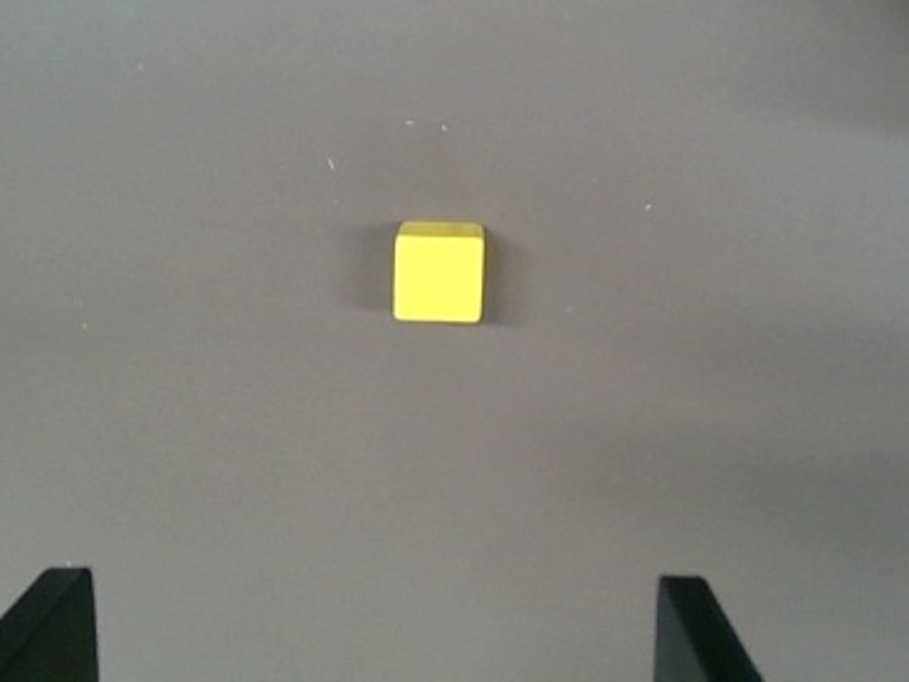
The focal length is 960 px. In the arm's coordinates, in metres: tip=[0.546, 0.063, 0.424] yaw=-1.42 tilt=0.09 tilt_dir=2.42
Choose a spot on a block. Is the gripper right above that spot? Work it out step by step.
Block: at (438, 275)
Going straight down, the gripper lands at: (470, 238)
Offset right in the picture: about -0.018 m
Offset up in the picture: about -0.020 m
Picture right, in the arm's axes = (cos(yaw), sin(yaw)) = (cos(-1.42), sin(-1.42)) = (0.150, -0.989)
Picture up, in the arm's axes = (-sin(yaw), cos(yaw)) = (0.989, 0.150)
Move = offset right * picture right + offset up * picture up = -0.018 * (0.150, -0.989) + (-0.020) * (0.989, 0.150) = (-0.022, 0.015) m
Target = tip + move = (0.546, 0.063) + (-0.022, 0.015) = (0.524, 0.078) m
Length of the move = sqrt((-0.022)^2 + 0.015^2) = 0.027 m
Lined up (within 0.02 m)? 0.027 >= 0.02, so no
